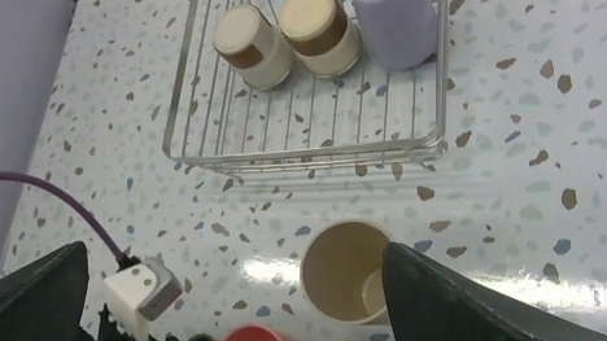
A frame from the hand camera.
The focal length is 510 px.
(1) Viewed upside down, would the tan cup seen at [341, 263] look lower in the photo than the lavender cup seen at [393, 8]?
Solution: No.
(2) A curtain is raised over the photo from its bottom edge. Which of the lavender cup seen at [393, 8] or the tan cup seen at [341, 263] gets covered first?
Solution: The tan cup.
(3) Suppose the lavender cup seen at [393, 8] were carried across to the other side of the gripper. Would the gripper then be to the left of it, as the camera sees it?
Solution: No.
